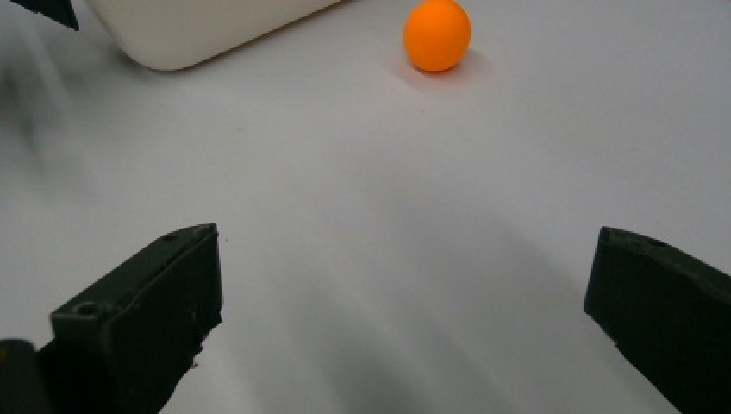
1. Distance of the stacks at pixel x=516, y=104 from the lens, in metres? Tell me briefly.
This photo doesn't show any stacks.
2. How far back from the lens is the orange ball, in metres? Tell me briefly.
I'd estimate 0.212 metres.
